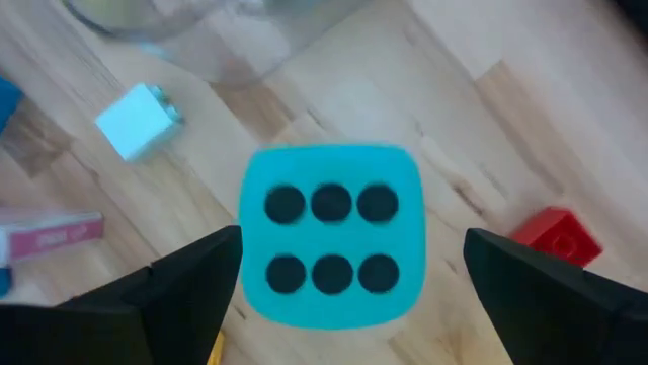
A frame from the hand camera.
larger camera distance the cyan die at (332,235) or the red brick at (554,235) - The red brick
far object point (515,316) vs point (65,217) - Point (65,217)
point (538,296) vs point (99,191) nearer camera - Point (538,296)
